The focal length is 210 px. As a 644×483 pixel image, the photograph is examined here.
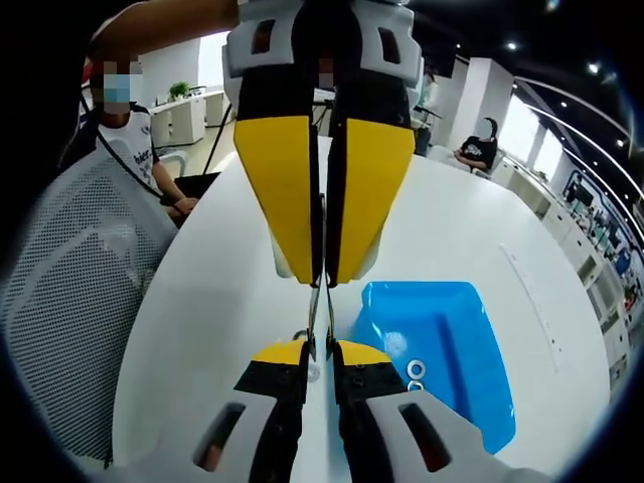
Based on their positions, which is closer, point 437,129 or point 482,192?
point 482,192

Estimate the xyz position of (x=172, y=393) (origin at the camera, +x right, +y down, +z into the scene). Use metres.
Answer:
(-0.124, 0.121, 0.108)

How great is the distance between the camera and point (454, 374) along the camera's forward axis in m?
0.150

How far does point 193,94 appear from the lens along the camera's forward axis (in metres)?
2.592

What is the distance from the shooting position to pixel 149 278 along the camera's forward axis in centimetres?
19.7

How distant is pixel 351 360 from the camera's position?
0.081 metres

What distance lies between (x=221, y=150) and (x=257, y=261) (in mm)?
2712

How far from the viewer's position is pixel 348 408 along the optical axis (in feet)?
0.185

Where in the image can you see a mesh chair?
(70, 302)

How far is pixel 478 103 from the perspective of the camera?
7.672 feet

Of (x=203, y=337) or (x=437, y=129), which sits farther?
(x=437, y=129)

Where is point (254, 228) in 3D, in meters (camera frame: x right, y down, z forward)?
(-0.090, -0.022, 0.264)

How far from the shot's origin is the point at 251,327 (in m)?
0.171

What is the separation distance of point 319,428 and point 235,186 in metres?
0.356

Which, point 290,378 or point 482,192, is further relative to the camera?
point 482,192

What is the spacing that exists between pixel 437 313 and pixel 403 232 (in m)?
0.140

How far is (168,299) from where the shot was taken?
17.0 centimetres

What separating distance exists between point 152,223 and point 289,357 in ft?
0.815
